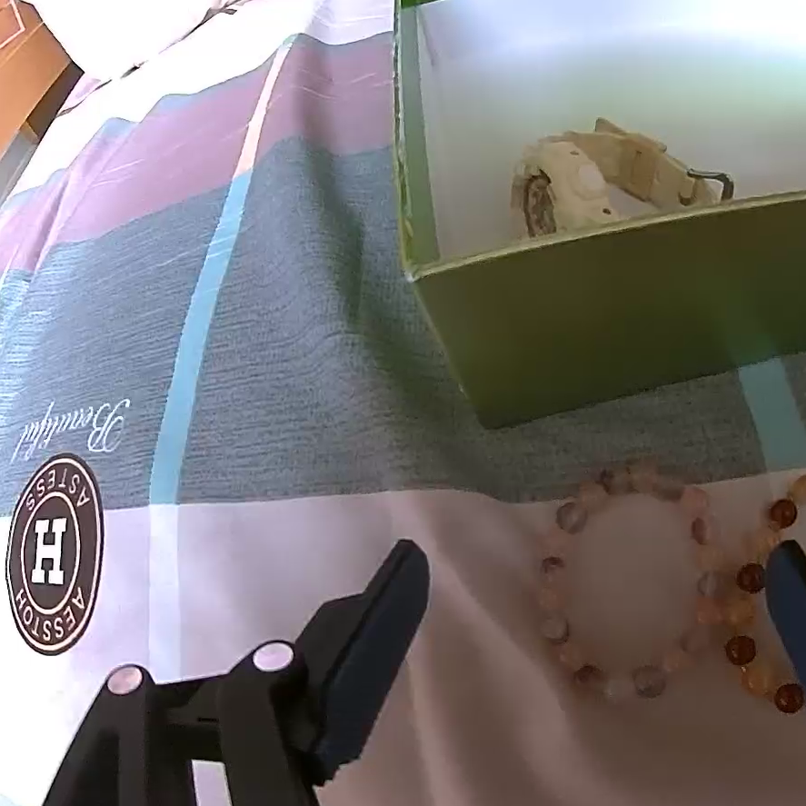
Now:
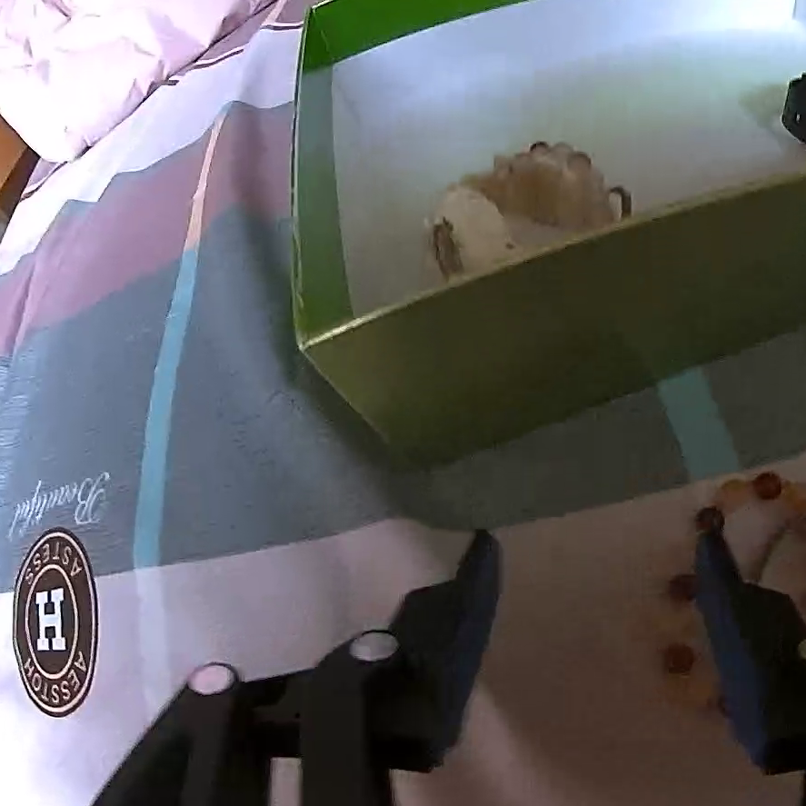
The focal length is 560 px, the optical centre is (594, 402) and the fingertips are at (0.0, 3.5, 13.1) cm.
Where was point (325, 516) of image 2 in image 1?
[374, 469]
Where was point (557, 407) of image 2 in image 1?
[642, 381]
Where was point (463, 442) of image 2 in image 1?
[538, 405]
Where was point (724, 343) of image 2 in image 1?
[804, 337]
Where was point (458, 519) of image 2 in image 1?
[520, 486]
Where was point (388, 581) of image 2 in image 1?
[435, 545]
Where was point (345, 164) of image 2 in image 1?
[430, 105]
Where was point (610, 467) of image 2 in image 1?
[686, 448]
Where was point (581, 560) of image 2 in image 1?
[651, 540]
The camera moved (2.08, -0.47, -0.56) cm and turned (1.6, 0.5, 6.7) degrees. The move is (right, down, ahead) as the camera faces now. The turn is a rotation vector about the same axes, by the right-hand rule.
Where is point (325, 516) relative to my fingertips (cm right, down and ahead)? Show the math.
Match in image 1: (374, 469)
Lens distortion: too large to triangulate
Estimated depth ≈ 14.8 cm
Right of the camera ≈ -7.9 cm
Down from the camera ≈ 3.4 cm
Offset = (right, down, depth) − fingertips = (-7.9, 3.4, 14.8) − (0.0, 3.5, 13.1) = (-7.9, -0.1, 1.7) cm
Between the fingers? no
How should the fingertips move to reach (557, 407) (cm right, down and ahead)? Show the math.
Match in image 1: (642, 381)
Lens distortion: small
With the camera's turn undone = (642, 381) rotated by (-1.6, -0.5, -6.7) degrees = (635, 391)
Shift in x = 635 − 557 = 78 px
Pixels from centre = 635 − 594 = 41 px
Depth = (focal length × move right − pixels from centre × move ahead) / shift = (560 × 2.08 − 41 × (-0.56)) / 78 = (1164.8 − (-22.96)) / 78 = 1187.76 / 78 = 15.2 cm
Right of the camera = (x − centre x) × depth / focal length = (557 − 594) × 15.2 / 560 = -1.0 cm
Down from the camera = (y − centre y) × depth / focal length = (407 − 402) × 15.2 / 560 = 0.1 cm
Offset = (right, down, depth) − fingertips = (-1.0, 0.1, 15.2) − (0.0, 3.5, 13.1) = (-1.0, -3.4, 2.1) cm
Between the fingers? no
